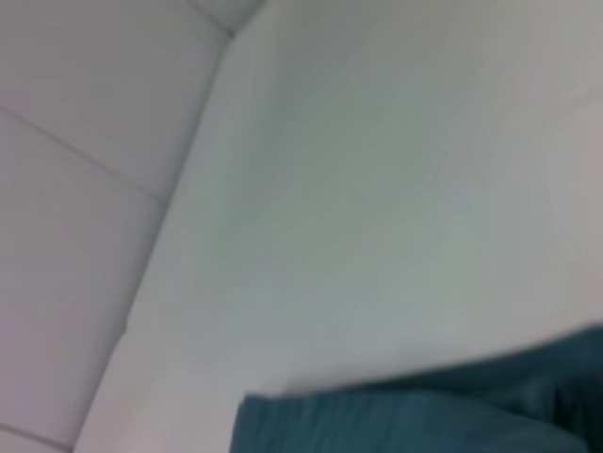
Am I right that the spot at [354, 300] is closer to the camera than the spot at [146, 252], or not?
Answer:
Yes
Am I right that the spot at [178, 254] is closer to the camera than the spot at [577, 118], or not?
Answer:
No
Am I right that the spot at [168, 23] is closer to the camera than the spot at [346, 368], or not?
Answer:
No
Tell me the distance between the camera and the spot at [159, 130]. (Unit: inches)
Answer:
37.4
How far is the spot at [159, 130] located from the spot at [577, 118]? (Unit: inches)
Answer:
29.6
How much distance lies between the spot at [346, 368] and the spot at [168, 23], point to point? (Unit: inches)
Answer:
32.7
